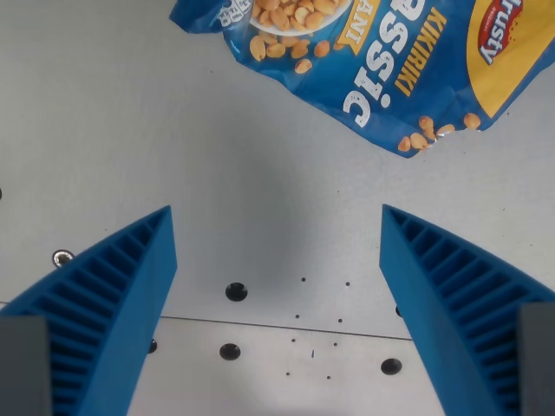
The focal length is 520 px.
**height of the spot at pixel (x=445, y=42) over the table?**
Around 2.2 centimetres.

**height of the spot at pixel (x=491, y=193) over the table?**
Around 0.0 centimetres.

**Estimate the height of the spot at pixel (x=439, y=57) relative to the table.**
Around 2.3 centimetres.

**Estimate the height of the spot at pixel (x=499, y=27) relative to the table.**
Around 2.7 centimetres.

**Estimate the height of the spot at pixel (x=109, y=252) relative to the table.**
Around 24.8 centimetres.

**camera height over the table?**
Around 35.7 centimetres.

